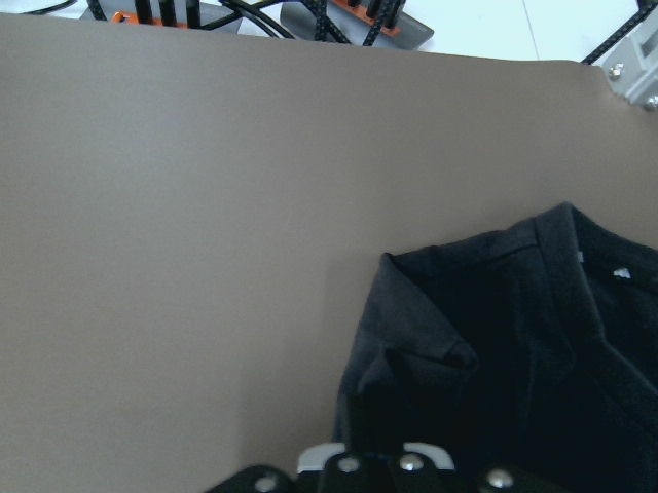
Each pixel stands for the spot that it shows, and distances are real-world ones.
Question: Compute the norm of the vector from the point at (377,23) to the point at (437,63).
Answer: Best guess: 6.5 centimetres.

Question: Compute the norm of the vector from the point at (157,78) to the point at (169,87).
Answer: Best guess: 0.8 centimetres.

Question: Compute the norm of the vector from the point at (395,218) to the point at (135,358).
Answer: Best guess: 12.2 centimetres.

Question: Depth-wise, which is further back, the point at (377,23) or the point at (157,78)?
Answer: the point at (377,23)

Question: Estimate the camera's range to the point at (169,87).
Answer: Close to 23.3 centimetres.

Question: What's the z-distance of the point at (135,358) from the camera?
Answer: Looks like 17.4 centimetres.

Question: Could you check which is nearer to the camera, the point at (437,63) or the point at (638,355)?
Answer: The point at (638,355) is closer.

